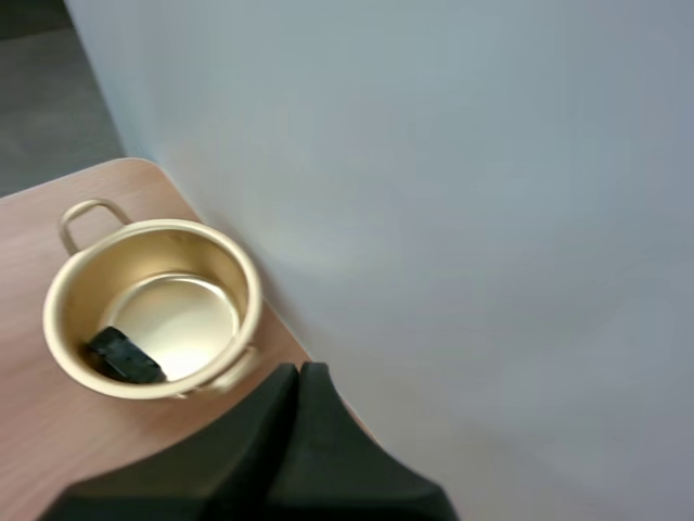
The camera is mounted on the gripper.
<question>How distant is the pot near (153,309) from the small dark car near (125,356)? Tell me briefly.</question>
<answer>I'd say 93 mm.</answer>
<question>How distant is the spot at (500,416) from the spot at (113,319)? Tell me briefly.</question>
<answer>I'd say 358 mm.</answer>
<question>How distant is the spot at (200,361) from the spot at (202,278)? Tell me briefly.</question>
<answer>I'd say 91 mm.</answer>
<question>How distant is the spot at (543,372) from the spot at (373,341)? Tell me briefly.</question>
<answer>I'd say 129 mm.</answer>
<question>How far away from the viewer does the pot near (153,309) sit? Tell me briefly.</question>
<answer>Somewhere near 413 mm.</answer>
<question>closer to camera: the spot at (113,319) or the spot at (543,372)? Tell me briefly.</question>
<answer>the spot at (543,372)</answer>
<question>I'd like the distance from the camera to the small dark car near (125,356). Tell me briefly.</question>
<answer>Looks like 326 mm.</answer>
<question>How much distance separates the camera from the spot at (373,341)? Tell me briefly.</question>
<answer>Maybe 288 mm.</answer>
